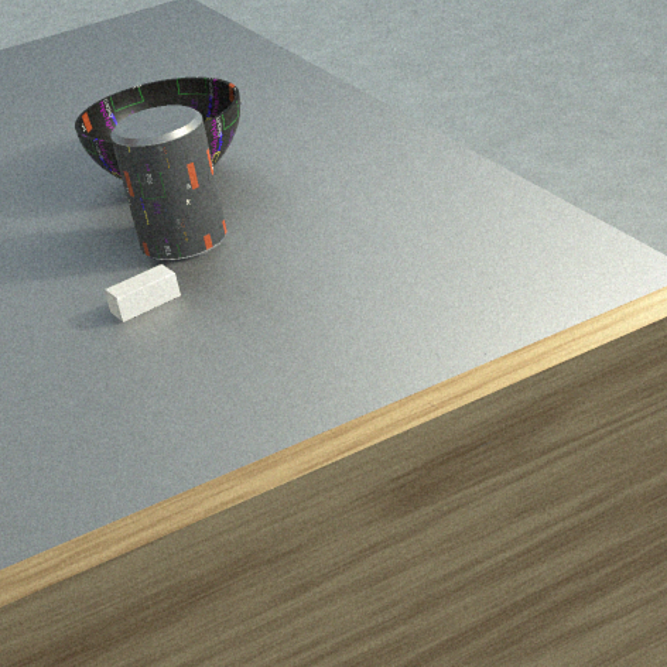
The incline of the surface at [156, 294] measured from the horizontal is 90 degrees.
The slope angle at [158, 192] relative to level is 90 degrees.
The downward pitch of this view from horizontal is 31 degrees.
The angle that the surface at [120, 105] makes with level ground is 80 degrees.
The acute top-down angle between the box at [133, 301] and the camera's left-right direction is 36 degrees.
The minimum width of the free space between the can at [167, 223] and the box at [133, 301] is 38 mm.
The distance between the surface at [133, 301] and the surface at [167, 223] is 84 mm.
